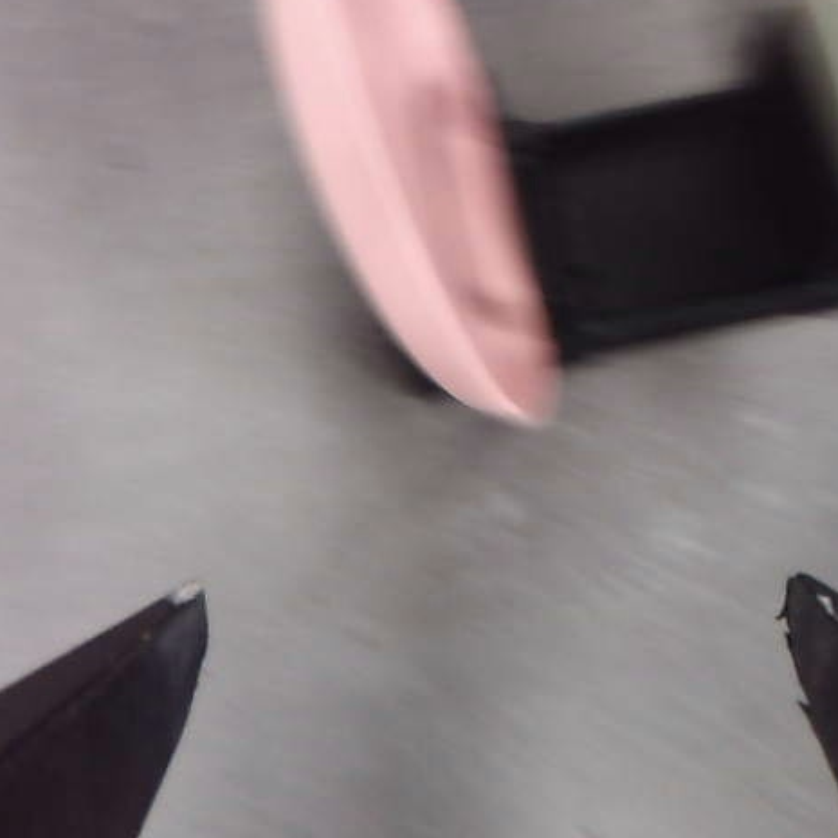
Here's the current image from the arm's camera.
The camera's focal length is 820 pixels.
**Is the pink plate at (382, 191) located at the right of the gripper, in this picture?**
no

**Does the hand have to go higher or lower in its camera image to point at the pink plate at (382, 191)?**
up

**Would moving the gripper 15 centimeters in its pointing direction leave it still before the pink plate at (382, 191)?**
no

